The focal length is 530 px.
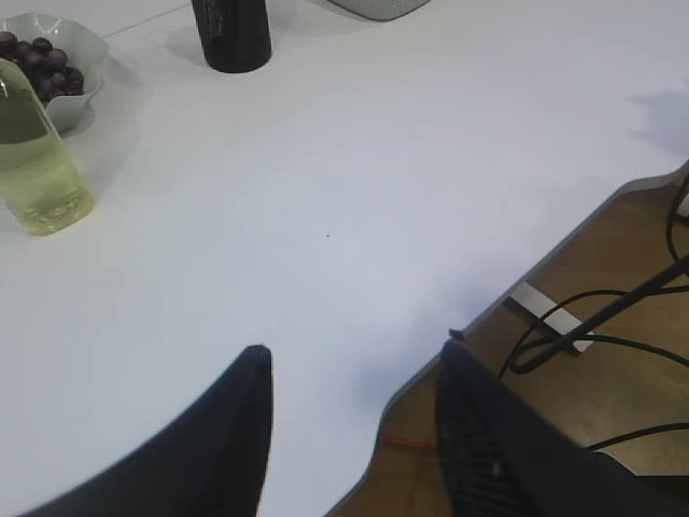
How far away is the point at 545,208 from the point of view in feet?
1.563

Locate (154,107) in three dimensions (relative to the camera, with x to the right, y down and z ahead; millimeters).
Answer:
(-206, -144, 575)

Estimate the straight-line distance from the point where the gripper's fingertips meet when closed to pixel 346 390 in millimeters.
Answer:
258

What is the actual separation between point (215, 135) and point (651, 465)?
1050 mm

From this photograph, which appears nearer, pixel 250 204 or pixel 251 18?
pixel 250 204

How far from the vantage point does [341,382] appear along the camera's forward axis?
1.220ft

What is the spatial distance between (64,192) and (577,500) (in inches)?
18.35

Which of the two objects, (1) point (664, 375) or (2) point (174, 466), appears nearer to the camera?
(2) point (174, 466)

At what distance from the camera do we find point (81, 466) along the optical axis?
1.109 ft

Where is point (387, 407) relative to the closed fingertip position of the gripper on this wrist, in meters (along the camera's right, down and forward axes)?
(0.026, 0.082, 0.242)

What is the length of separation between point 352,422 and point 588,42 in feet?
1.797

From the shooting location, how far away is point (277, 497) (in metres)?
0.325

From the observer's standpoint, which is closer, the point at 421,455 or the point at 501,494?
the point at 501,494

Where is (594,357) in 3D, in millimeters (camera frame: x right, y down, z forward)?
(564, 263, 1208)

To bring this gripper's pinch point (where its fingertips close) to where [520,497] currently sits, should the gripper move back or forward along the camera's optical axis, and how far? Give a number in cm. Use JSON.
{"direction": "back", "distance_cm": 5.3}

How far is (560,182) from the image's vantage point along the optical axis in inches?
19.57

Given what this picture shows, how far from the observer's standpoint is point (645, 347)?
1222 mm

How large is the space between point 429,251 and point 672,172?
0.853ft

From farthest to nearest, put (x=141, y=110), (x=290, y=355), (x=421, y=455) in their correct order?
(x=421, y=455)
(x=141, y=110)
(x=290, y=355)

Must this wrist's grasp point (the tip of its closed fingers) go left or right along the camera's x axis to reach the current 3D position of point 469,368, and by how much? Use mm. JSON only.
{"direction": "right", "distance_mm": 22}

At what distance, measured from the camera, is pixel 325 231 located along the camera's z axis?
0.461 m

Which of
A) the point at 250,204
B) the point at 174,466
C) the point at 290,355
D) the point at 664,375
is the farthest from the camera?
the point at 664,375

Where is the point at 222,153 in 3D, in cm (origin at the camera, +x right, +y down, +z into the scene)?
(-12.2, -8.7, 52.5)

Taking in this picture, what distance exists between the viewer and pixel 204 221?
468mm

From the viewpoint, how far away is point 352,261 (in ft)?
1.442

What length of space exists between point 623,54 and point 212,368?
582mm

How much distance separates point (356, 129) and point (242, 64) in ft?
0.546
